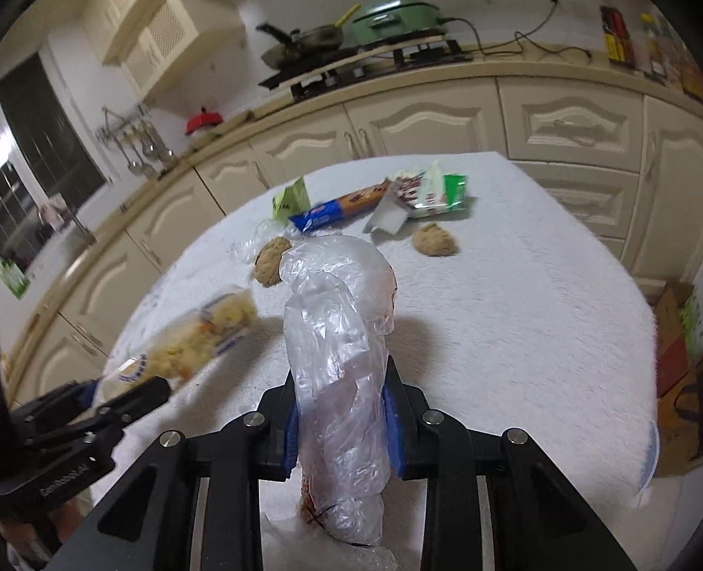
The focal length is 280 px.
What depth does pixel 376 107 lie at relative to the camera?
1.947ft

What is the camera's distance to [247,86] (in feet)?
3.74

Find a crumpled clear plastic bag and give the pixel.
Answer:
[342, 339]

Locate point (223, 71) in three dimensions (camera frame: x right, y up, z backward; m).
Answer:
(-0.673, 1.163, -1.087)

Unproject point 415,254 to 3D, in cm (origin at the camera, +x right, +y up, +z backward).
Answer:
(4.5, 2.2, -19.4)

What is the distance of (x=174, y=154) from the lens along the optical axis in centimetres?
130.6

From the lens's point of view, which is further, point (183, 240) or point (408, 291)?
point (183, 240)

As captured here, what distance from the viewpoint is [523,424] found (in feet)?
0.32

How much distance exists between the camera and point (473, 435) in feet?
0.23

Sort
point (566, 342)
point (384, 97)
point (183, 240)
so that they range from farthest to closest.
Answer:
point (183, 240)
point (384, 97)
point (566, 342)

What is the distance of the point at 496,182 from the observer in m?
0.21

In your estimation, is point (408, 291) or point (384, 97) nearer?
point (408, 291)

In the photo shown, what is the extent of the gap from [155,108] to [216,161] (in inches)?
34.76

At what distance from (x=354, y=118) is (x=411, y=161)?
1.463 feet

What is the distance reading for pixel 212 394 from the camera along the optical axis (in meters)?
0.16

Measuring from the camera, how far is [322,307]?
10.2 cm

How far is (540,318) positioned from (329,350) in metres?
0.11

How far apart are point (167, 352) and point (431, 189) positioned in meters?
0.22
